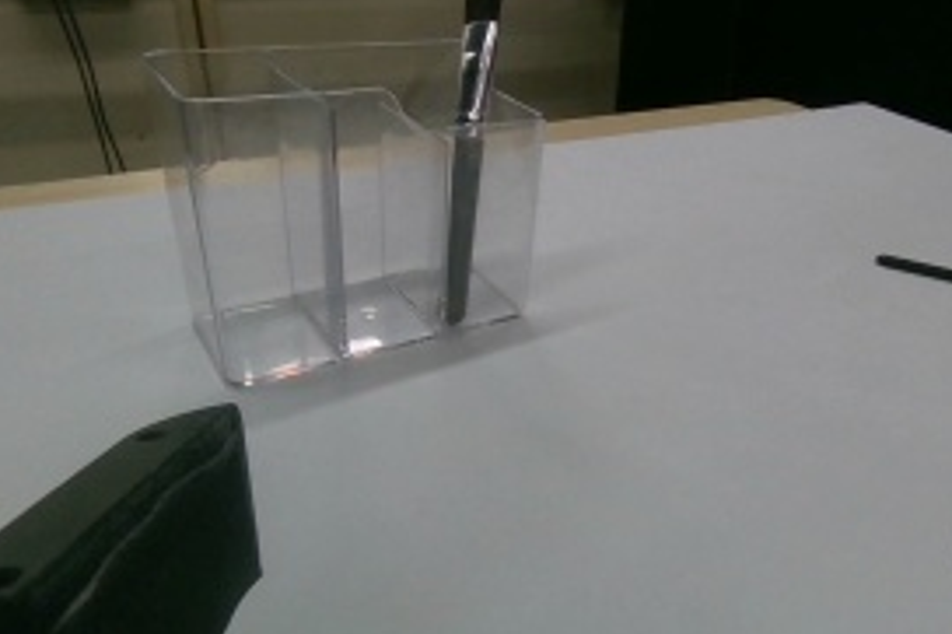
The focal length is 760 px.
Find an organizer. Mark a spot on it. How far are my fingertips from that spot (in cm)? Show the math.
Where the fingertips would meet: pixel (601, 431), depth ≈ 11.4 cm
Organizer: pixel (309, 134), depth ≈ 23.5 cm
Ahead = object depth - fingertip depth = 23.5 - 11.4 = 12.1 cm
Right of the fingertips ≈ -8.0 cm
Down from the fingertips ≈ -8.4 cm
Distance = sqrt(ahead^2 + right^2 + down^2) = sqrt(12.1^2 + (-8.0)^2 + (-8.4)^2) = 16.8 cm
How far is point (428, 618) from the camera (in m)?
0.200
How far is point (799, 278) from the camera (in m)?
0.385
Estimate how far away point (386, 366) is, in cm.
29.1
